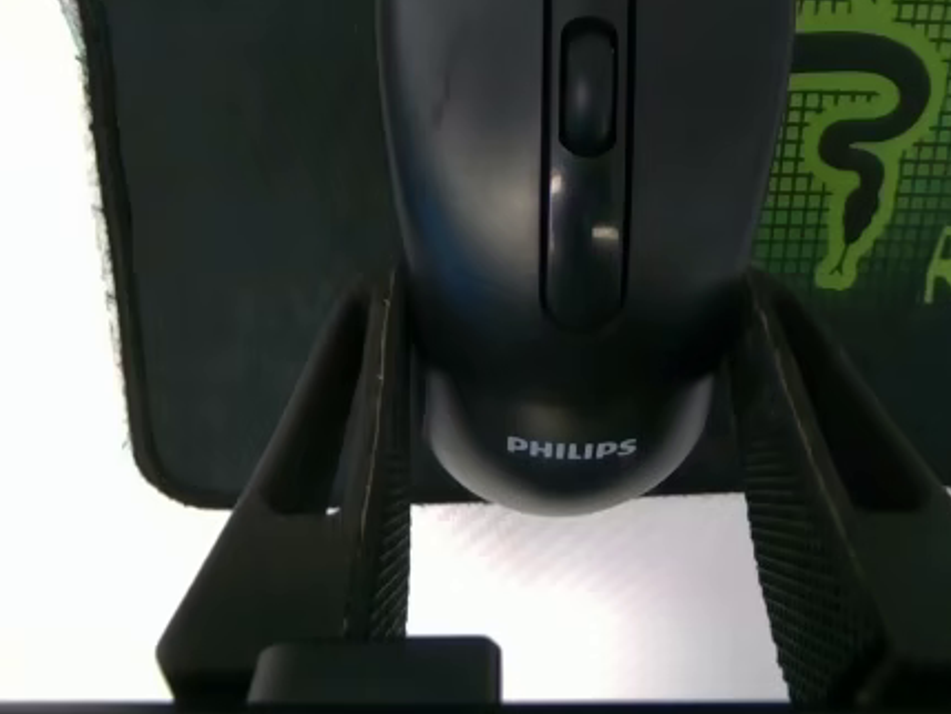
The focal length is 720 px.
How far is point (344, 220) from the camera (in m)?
0.151
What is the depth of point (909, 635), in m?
0.064
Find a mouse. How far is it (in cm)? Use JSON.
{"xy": [588, 32], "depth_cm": 8.8}
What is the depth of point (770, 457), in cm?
9.5
